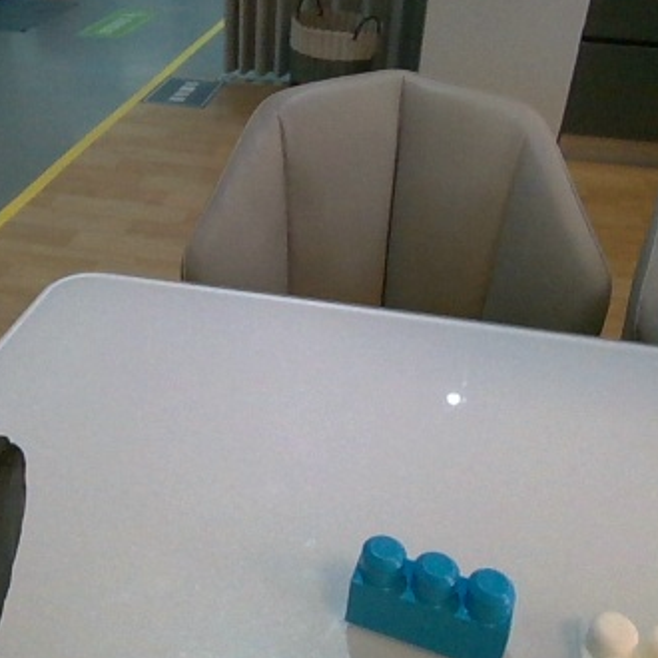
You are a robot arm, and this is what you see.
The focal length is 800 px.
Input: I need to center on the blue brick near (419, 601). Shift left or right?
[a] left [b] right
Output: b
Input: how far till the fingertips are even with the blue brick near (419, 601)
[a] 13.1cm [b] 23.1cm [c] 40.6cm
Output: b
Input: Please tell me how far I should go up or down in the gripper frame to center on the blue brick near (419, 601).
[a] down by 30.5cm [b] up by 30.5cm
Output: a
